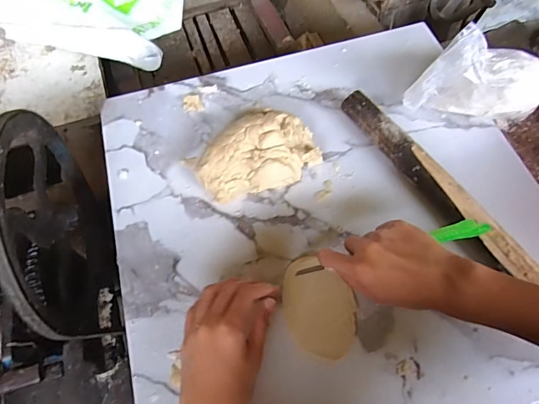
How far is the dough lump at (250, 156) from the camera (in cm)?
49.2
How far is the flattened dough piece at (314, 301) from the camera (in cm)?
42.5
